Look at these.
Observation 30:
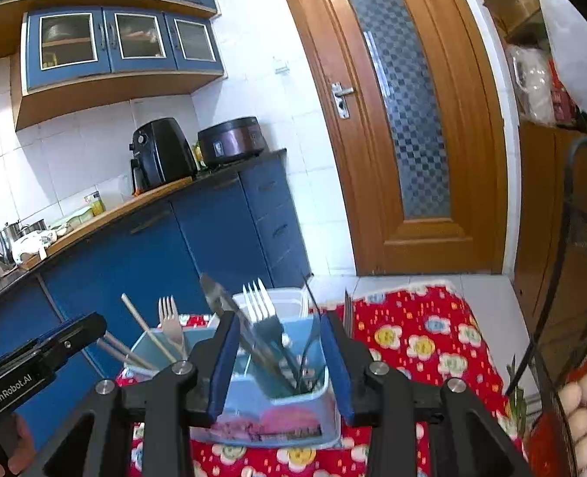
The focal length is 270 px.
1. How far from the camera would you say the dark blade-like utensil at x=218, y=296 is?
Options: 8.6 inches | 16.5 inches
8.6 inches
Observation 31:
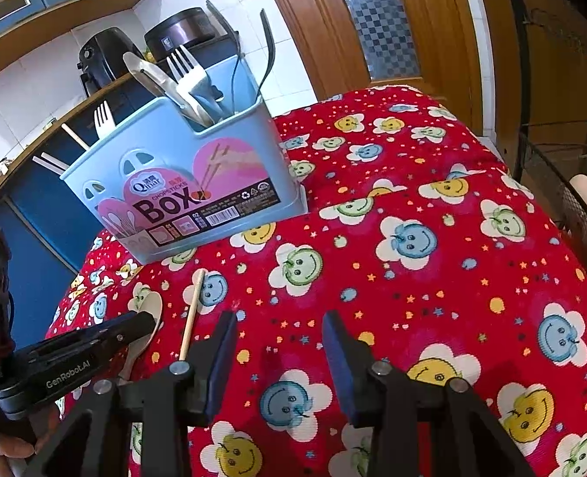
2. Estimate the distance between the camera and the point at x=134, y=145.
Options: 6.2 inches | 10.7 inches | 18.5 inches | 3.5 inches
6.2 inches
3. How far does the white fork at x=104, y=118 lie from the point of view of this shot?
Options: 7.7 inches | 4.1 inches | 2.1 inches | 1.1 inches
7.7 inches
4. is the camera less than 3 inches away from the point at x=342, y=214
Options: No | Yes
No
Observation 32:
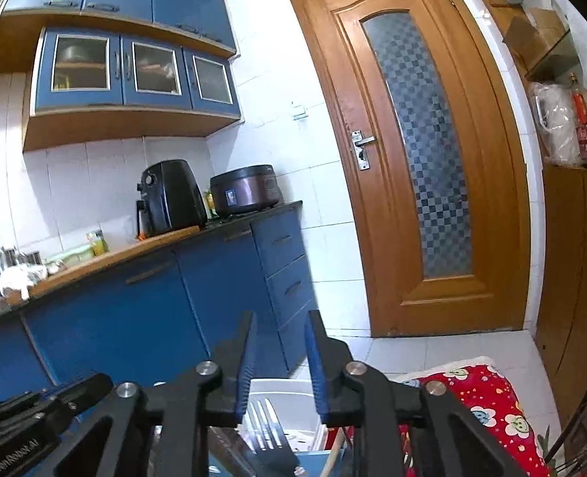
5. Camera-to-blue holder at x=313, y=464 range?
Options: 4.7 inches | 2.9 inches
4.7 inches
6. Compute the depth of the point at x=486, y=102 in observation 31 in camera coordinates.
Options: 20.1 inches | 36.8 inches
36.8 inches
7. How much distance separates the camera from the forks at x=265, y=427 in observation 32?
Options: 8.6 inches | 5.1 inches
5.1 inches
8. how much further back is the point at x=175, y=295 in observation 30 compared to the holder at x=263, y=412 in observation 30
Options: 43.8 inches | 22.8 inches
22.8 inches
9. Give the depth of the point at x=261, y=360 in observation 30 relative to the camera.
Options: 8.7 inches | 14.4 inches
8.7 inches
